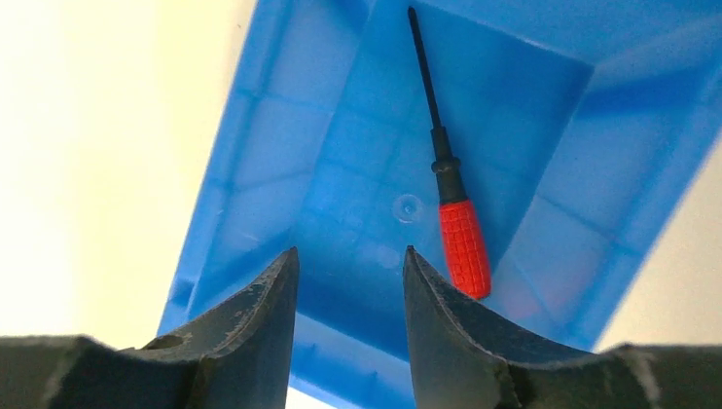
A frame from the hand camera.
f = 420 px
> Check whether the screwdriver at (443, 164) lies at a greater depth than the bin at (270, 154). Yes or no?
yes
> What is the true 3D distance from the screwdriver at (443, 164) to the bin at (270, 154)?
0.100 m
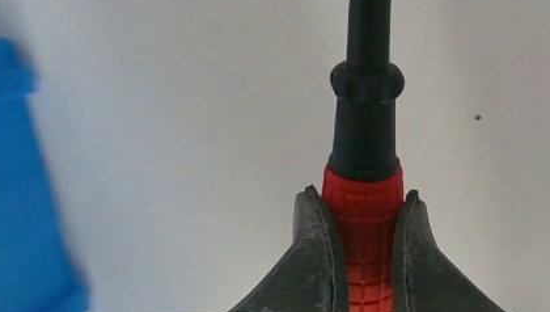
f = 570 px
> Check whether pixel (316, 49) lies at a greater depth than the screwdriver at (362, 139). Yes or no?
yes
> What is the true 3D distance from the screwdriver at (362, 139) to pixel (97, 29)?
0.242 m
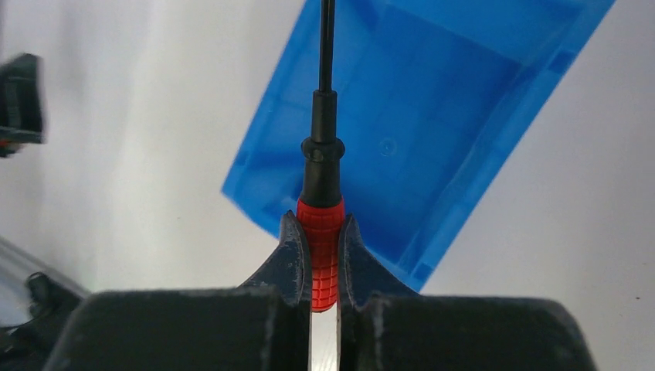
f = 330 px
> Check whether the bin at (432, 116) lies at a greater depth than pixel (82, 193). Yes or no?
no
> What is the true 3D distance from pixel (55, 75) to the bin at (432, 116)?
0.491 m
